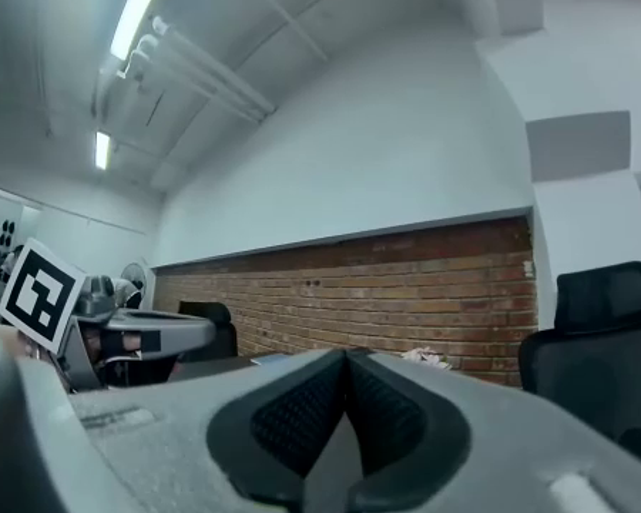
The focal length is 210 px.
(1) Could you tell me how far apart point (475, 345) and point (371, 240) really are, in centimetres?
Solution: around 68.8 centimetres
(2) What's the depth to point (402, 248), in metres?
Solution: around 0.976 metres
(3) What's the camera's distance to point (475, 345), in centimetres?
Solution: around 69.9 centimetres
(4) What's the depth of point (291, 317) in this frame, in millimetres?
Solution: around 1343 millimetres
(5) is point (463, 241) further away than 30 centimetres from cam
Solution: yes
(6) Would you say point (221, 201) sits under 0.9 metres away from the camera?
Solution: no
